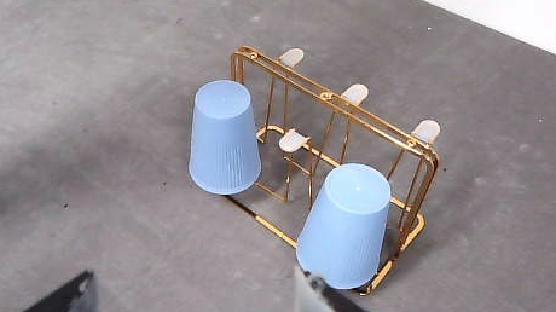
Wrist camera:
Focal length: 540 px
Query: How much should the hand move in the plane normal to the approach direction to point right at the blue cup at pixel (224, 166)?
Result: In the tool frame, pointing the fingers straight at the blue cup at pixel (224, 166) calls for a shift of 2.1 cm to the right and 11.9 cm down.
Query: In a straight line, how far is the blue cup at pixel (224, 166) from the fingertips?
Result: The blue cup at pixel (224, 166) is 43.2 cm away.
